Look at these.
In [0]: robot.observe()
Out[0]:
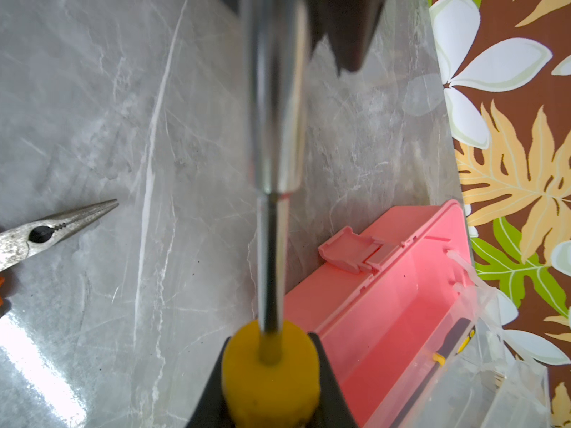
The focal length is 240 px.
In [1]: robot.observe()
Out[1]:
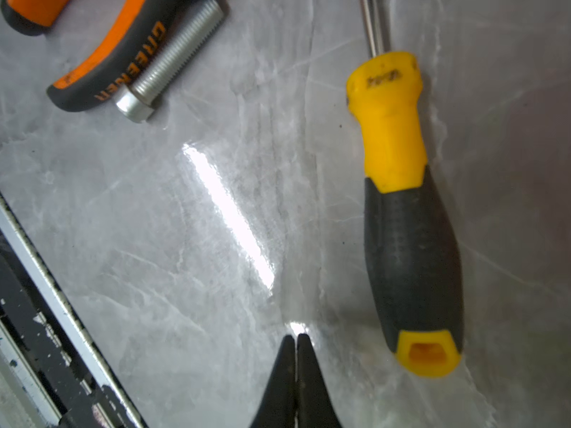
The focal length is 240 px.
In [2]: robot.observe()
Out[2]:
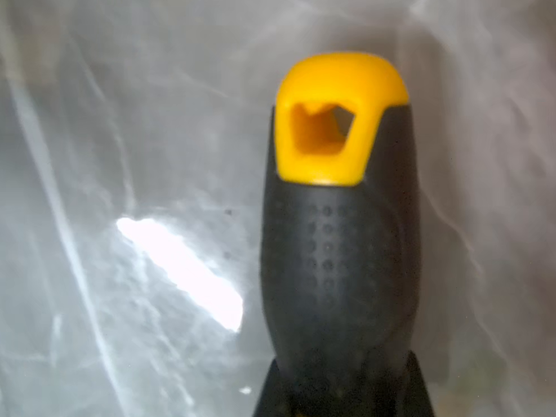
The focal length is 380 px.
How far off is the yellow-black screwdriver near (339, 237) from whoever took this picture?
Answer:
about 6.4 centimetres
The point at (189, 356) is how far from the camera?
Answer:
about 11.1 centimetres
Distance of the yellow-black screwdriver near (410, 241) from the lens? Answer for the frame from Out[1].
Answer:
about 8.3 centimetres
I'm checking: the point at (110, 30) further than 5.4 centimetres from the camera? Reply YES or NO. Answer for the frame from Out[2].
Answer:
YES
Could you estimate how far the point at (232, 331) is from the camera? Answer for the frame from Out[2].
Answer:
about 10.7 centimetres
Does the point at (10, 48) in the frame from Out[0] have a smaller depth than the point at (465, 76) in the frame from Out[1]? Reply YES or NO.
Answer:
NO
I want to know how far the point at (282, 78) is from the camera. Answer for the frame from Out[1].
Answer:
about 10.7 centimetres
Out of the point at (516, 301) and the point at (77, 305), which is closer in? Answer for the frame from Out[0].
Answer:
the point at (77, 305)
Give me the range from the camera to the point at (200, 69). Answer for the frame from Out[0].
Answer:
about 18.9 centimetres
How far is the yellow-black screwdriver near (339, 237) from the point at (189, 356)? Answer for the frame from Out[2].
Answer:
about 6.5 centimetres
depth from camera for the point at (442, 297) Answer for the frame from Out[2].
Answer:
about 9.5 centimetres
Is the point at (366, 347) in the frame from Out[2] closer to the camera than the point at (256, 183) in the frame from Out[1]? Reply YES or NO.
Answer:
YES
